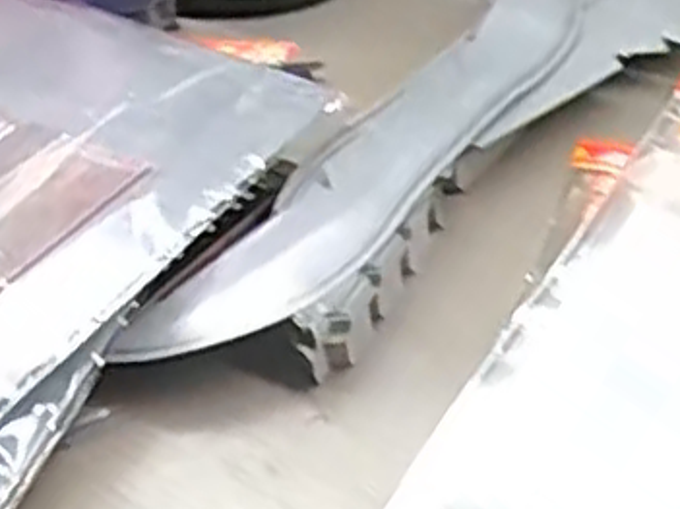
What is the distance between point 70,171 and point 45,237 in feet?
0.187

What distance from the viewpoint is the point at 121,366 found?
1.758 feet

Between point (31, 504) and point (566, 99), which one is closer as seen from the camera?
point (31, 504)

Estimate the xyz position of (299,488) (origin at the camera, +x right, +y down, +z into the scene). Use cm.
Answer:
(-1.8, 10.5, 51.7)

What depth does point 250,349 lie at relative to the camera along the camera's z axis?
543 mm

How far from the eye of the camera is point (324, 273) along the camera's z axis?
0.561 metres

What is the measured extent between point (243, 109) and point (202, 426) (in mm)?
200

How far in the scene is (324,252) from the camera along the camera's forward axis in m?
0.571

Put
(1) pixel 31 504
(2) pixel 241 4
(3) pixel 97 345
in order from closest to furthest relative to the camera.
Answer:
(1) pixel 31 504
(3) pixel 97 345
(2) pixel 241 4

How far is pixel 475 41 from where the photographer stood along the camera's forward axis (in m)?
0.710

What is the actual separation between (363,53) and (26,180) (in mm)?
309

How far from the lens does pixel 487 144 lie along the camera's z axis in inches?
25.10

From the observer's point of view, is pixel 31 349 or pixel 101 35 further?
pixel 101 35

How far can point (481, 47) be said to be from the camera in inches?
27.79

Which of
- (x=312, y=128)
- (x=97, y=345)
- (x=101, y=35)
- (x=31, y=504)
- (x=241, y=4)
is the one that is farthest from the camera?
(x=241, y=4)

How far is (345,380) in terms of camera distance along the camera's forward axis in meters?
0.557

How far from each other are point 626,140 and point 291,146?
7.89 inches

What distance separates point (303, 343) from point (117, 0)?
0.377 metres

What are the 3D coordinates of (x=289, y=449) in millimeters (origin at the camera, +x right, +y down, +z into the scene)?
(-23, 90, 529)

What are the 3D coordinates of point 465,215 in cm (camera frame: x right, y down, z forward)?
(6.9, -2.1, 64.0)

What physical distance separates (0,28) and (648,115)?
0.412 meters

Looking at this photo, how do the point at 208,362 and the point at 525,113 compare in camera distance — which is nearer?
the point at 208,362

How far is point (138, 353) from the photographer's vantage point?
538 millimetres
